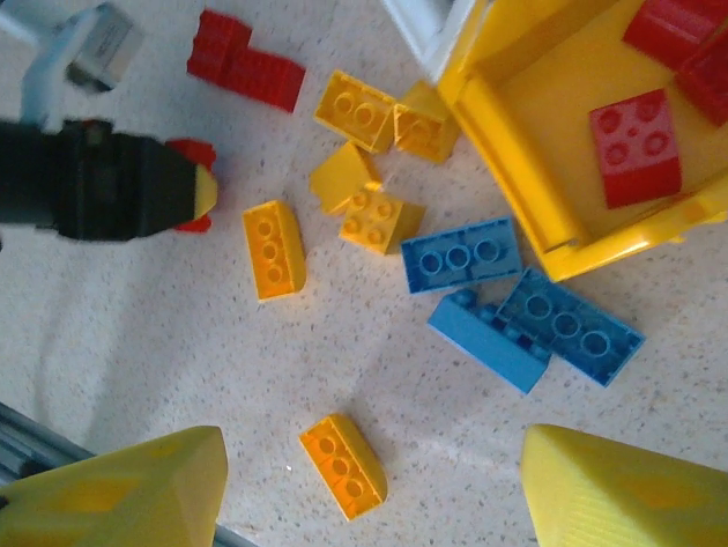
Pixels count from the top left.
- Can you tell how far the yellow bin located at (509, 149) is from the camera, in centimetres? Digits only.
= 21.7
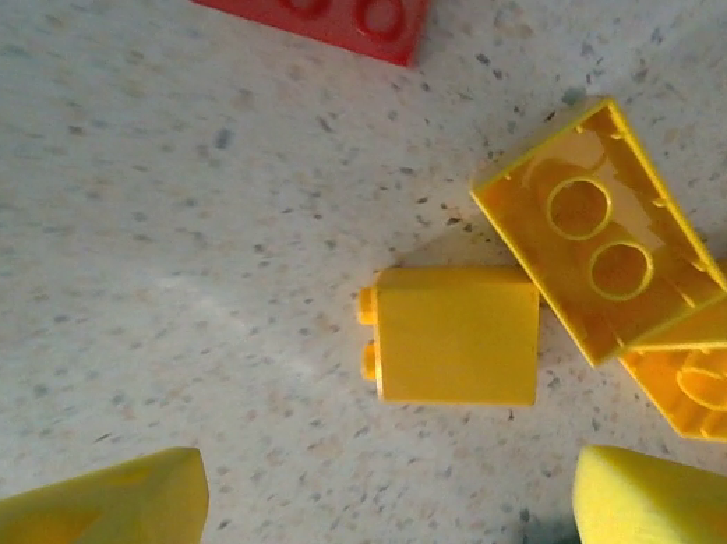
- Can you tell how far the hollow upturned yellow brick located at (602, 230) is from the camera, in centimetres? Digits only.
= 11.0
